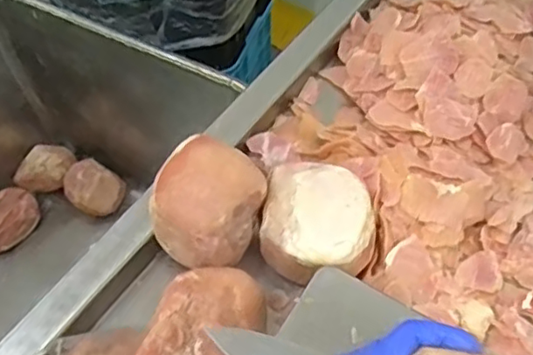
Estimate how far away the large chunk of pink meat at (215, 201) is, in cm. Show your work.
Endpoints: (206, 134), (206, 266)
Actual size: about 12.4 cm
Size in pixels = 266 - 134 = 132 px
Focal length: about 610 px
Depth = focal length * actual size / size in pixels = 610 * 12.4 / 132 = 57.3 cm
